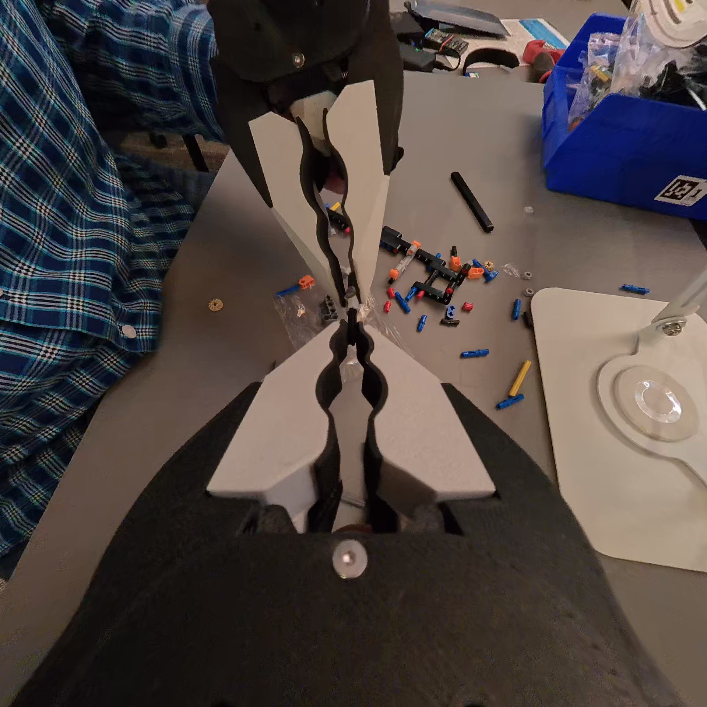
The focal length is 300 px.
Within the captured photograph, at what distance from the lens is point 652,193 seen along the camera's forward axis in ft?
1.122

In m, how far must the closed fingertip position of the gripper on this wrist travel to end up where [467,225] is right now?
0.263

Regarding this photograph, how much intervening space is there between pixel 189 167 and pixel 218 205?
146.8 centimetres

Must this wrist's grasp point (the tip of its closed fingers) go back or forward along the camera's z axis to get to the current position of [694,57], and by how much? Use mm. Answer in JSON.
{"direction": "forward", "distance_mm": 111}

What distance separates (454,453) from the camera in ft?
0.236

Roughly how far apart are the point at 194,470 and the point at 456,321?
25.0 cm

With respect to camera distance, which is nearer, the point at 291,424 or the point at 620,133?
the point at 291,424

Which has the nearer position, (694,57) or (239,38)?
(239,38)

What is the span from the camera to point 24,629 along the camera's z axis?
0.172 metres

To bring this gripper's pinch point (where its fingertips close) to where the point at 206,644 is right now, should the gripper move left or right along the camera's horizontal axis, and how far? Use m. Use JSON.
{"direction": "left", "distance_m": 0.021}

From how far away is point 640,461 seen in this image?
0.736ft

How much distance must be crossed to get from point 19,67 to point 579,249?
0.460 metres

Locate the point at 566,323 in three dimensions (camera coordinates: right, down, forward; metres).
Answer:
(0.200, -0.028, 0.279)

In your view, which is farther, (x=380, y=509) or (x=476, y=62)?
(x=476, y=62)

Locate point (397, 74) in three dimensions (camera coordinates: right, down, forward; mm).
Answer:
(20, -127, 135)

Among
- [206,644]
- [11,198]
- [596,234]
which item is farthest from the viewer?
[596,234]

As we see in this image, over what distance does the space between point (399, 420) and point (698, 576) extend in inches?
10.84

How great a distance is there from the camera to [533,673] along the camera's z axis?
0.039 meters

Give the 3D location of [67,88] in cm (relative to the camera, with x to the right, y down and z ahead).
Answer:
(-17.7, -16.4, 18.4)

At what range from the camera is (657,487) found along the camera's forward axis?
8.51 inches

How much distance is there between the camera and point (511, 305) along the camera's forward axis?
0.291 m

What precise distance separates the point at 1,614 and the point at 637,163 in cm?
64.0

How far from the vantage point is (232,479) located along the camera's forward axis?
0.066 metres

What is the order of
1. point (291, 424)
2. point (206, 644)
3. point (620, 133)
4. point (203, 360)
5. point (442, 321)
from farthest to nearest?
point (620, 133) → point (442, 321) → point (203, 360) → point (291, 424) → point (206, 644)

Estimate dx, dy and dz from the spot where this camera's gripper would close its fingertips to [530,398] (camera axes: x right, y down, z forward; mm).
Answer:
(147, 53, 95)

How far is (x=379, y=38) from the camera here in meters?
0.133

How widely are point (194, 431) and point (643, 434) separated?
34.5 cm
